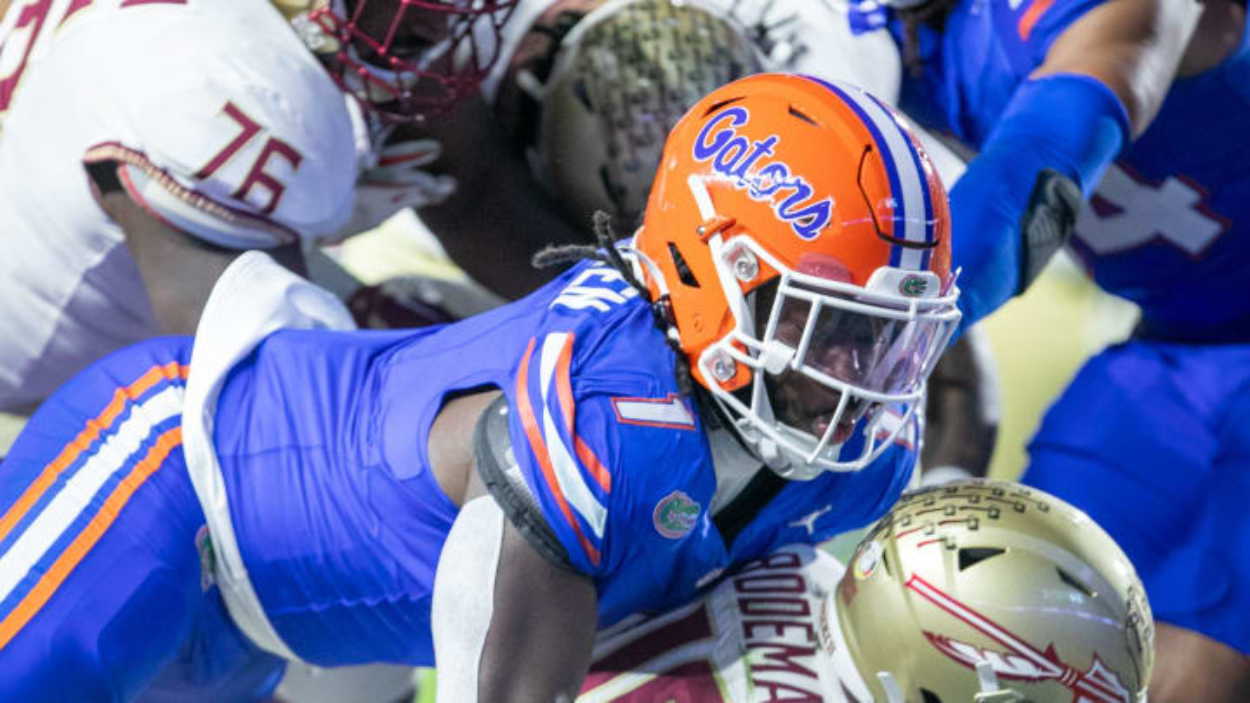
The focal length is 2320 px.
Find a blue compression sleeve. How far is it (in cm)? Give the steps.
Position in the image: (1013, 174)
Endpoints: (960, 327), (1091, 78)
Apparent span = √((1091 − 960)² + (327 − 78)²) = 281 px
Real span ≈ 24.4 cm
Distance from the camera = focal length × real span / apparent span = 2320 × 24.4 / 281 = 201.5 cm
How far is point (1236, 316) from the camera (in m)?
2.36
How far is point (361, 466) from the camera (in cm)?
181.5
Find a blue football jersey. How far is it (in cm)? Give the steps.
Position in the image: (568, 450)
Endpoints: (224, 476), (912, 450)
Apparent span = √((912 − 224)² + (476 − 450)²) = 688 px
Real span ≈ 54.0 cm
Distance from the camera = focal length × real span / apparent span = 2320 × 54.0 / 688 = 182.1 cm
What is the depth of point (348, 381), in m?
1.88
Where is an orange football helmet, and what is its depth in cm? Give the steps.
Position in the image: (801, 264)
Endpoints: (763, 77), (846, 469)
Apparent span = √((846 − 763)² + (469 − 77)²) = 401 px
Real span ≈ 30.2 cm
Distance from the camera = focal length × real span / apparent span = 2320 × 30.2 / 401 = 174.7 cm
